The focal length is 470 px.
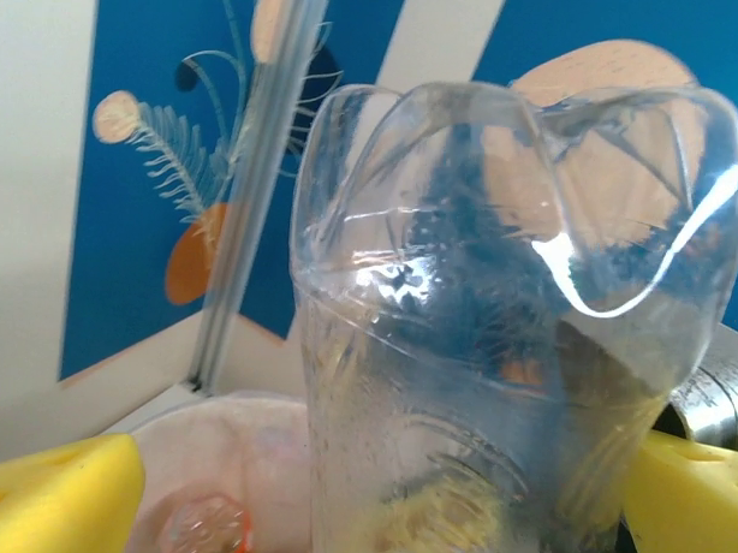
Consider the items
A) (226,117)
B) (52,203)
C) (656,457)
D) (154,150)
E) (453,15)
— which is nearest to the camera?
(656,457)

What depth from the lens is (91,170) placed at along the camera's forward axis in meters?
0.45

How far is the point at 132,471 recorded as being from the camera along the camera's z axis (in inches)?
3.58

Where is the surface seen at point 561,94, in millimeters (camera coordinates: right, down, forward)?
(219, -206, 533)

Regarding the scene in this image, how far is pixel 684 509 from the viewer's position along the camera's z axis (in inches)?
2.90

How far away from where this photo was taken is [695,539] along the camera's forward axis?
0.07 m

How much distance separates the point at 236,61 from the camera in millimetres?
560

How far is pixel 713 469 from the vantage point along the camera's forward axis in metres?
0.07

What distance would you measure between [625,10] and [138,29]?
0.48 m

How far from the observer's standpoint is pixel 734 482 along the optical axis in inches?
2.70

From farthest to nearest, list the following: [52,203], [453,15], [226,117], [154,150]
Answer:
[226,117] → [453,15] → [154,150] → [52,203]

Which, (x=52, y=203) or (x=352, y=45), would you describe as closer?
(x=52, y=203)

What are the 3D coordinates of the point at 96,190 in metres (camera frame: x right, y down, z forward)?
(-0.267, -0.084, 0.461)

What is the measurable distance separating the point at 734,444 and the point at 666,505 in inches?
0.80

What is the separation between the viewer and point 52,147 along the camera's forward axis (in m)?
0.40

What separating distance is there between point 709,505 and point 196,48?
556 mm

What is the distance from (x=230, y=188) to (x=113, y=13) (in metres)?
0.29

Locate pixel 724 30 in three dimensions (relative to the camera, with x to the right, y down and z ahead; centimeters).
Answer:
(35.3, -24.4, 46.8)

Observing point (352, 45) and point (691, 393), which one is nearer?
point (691, 393)

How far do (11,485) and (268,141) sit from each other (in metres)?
0.64

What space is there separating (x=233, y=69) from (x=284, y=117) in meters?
0.10

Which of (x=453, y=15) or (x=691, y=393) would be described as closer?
(x=691, y=393)

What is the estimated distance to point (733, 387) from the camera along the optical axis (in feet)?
0.29
